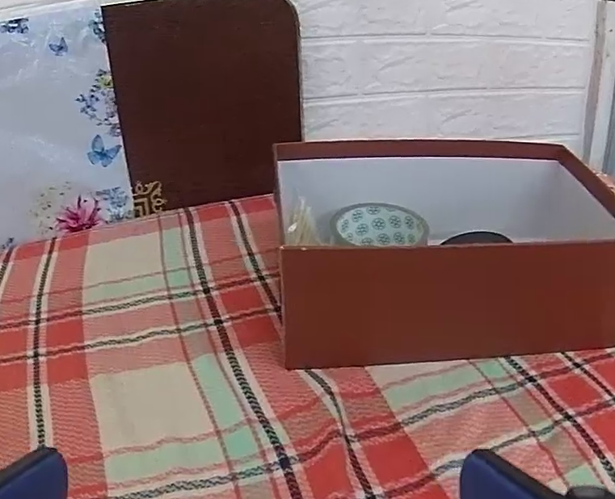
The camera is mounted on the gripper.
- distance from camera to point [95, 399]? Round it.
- 39 centimeters.
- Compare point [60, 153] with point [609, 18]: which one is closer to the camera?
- Point [60, 153].
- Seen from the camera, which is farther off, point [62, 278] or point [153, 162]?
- Point [153, 162].
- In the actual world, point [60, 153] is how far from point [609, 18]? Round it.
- 76 centimeters.
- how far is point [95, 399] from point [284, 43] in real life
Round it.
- 42 centimeters.
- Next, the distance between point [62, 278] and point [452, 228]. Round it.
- 37 centimeters.
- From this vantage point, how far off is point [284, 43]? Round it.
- 63 centimeters.
